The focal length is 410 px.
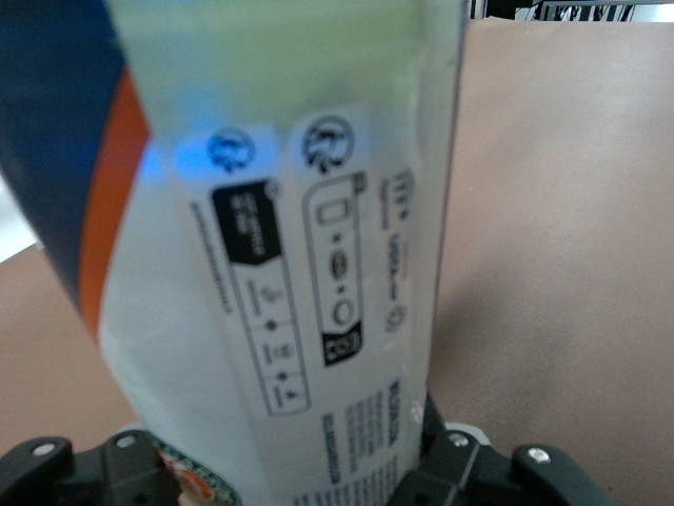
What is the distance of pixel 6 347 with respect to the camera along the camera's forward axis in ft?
0.960

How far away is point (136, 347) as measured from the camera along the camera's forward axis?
0.062m

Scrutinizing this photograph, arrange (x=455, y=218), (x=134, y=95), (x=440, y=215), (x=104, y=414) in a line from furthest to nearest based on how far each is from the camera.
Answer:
(x=455, y=218), (x=104, y=414), (x=440, y=215), (x=134, y=95)

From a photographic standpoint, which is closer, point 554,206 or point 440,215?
point 440,215

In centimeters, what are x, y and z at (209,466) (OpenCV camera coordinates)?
(-2.5, 4.0, 7.8)

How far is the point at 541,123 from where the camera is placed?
510 mm

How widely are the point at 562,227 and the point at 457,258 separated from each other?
101 mm

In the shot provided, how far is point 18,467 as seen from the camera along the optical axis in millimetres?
97

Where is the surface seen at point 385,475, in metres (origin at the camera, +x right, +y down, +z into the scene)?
(0.010, 0.048, 0.089)

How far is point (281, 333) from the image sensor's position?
2.43 inches

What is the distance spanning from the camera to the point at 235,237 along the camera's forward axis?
5.3 cm

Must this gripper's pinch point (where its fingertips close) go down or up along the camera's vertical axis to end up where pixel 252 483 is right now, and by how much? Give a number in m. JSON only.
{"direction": "up", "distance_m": 0.018}

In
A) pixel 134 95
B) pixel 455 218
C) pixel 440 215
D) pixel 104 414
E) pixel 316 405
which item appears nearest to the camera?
pixel 134 95

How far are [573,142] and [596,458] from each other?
0.378m

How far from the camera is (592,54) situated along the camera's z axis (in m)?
0.727

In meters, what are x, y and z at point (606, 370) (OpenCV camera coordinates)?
(0.154, 0.065, 0.234)

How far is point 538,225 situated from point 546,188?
0.215 ft

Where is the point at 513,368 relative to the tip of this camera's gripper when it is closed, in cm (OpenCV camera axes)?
(11.3, 0.4, 7.7)

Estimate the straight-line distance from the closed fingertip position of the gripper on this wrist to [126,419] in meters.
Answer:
0.139

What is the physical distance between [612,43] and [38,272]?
3.217 ft

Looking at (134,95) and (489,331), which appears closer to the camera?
(134,95)

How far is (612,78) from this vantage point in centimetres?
61.8

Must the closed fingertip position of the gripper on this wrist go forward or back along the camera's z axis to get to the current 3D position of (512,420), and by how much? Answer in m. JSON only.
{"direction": "forward", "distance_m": 0.052}

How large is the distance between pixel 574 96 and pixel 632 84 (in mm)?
98

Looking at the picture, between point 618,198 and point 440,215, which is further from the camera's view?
point 618,198

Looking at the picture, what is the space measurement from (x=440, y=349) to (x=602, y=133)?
38.6 cm

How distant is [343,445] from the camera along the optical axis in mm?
77
